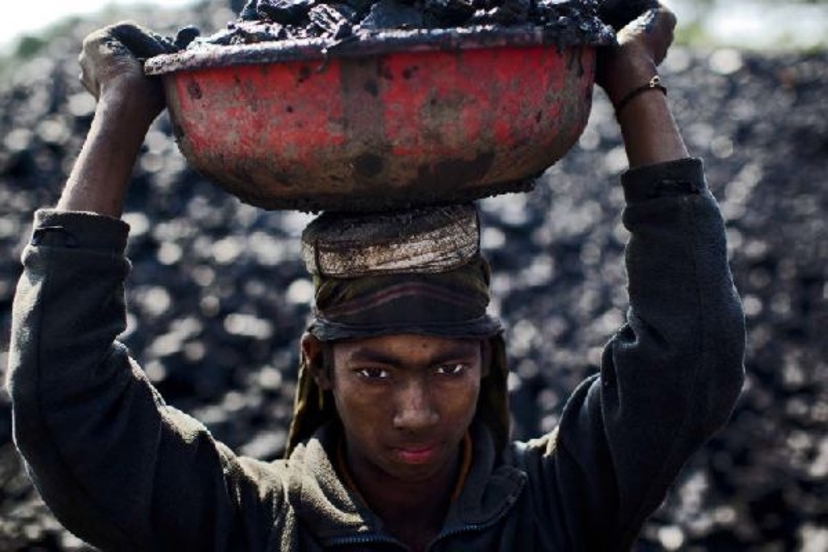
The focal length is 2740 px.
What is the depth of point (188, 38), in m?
2.236
